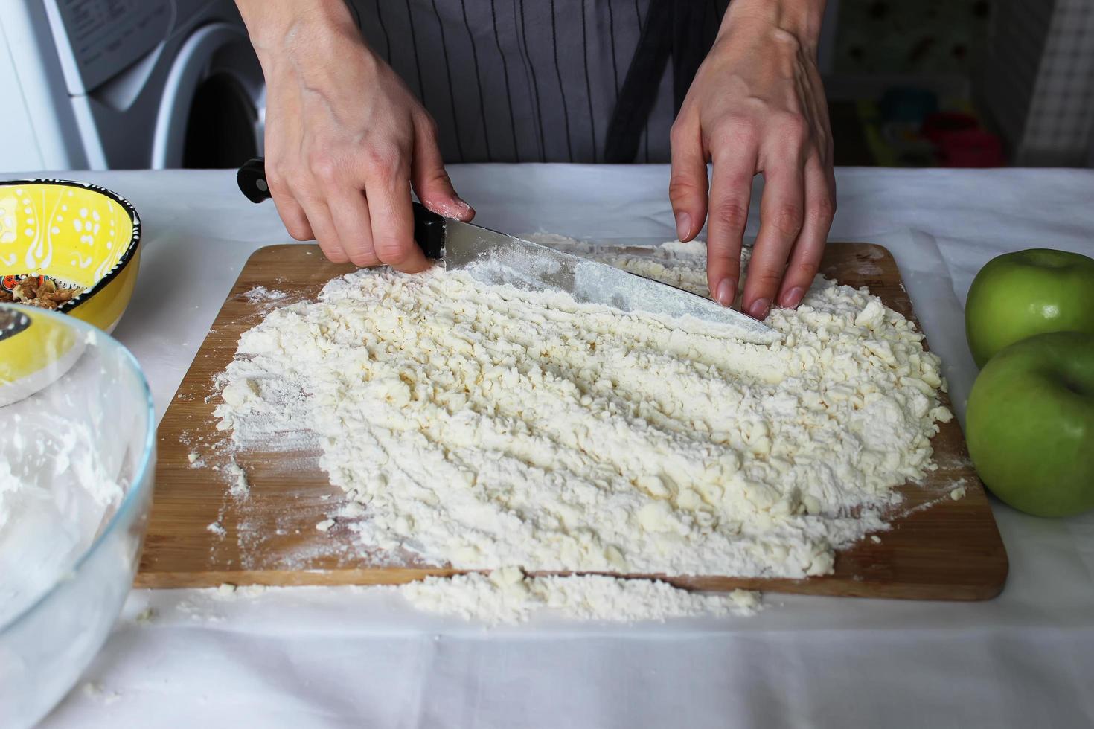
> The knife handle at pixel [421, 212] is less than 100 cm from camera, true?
yes
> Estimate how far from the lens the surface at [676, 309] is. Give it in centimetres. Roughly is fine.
about 62 cm
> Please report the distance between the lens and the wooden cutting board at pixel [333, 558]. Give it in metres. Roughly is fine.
about 0.51 m
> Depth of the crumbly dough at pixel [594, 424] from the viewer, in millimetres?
about 546 mm
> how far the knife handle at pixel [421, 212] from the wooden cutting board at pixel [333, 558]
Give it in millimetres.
about 215 mm
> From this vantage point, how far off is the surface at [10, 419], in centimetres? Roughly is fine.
about 56 cm
